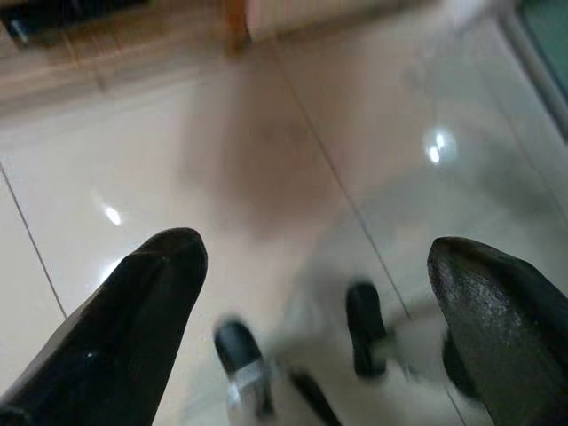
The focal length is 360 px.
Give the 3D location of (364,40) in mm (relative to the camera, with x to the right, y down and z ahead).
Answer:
(181, -403, 836)

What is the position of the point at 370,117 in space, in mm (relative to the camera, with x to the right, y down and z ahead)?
(190, -217, 816)

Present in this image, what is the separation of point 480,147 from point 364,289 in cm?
49.1

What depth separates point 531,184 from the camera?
34.34 inches

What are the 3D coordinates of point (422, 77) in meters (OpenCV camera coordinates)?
(0.324, -0.323, 0.854)

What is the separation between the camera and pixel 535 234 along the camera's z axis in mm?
865

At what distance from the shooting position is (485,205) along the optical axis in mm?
849

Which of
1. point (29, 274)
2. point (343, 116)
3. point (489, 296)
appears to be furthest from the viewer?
point (343, 116)

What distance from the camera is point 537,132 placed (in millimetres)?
880

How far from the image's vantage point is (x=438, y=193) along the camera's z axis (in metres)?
0.826

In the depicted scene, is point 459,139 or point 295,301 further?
point 459,139

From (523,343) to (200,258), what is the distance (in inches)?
2.87

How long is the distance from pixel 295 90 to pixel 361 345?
1.726 ft

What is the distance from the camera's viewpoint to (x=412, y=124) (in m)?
0.837

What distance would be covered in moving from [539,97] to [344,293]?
0.699 metres

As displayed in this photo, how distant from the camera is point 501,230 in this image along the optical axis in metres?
0.850

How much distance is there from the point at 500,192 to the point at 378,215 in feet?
1.113

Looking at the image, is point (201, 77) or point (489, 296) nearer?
point (489, 296)

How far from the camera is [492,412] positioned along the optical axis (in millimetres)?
75

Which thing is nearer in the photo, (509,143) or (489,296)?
(489,296)

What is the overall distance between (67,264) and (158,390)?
2.123 ft

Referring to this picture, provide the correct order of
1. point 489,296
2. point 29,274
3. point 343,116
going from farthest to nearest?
point 343,116 → point 29,274 → point 489,296

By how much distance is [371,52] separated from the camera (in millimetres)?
837
